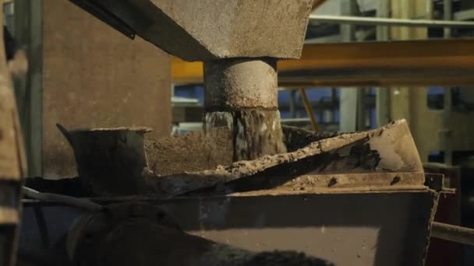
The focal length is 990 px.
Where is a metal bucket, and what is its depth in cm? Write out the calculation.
Location: (110, 159)
Edges: (57, 125), (143, 178)
Size in pixels = √((143 - 57)² + (178 - 125)²) = 101 px
Real size ≈ 37.9 cm
Distance = focal length × real size / size in pixels = 990 × 37.9 / 101 = 371.5 cm
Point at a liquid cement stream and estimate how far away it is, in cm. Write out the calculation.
Location: (249, 132)
Edges: (204, 119), (284, 144)
Size in pixels = √((284 - 204)² + (144 - 119)²) = 84 px
Real size ≈ 32.0 cm
Distance = focal length × real size / size in pixels = 990 × 32.0 / 84 = 377.1 cm
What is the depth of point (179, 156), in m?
3.921
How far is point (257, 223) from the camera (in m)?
3.435
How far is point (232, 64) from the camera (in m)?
3.783
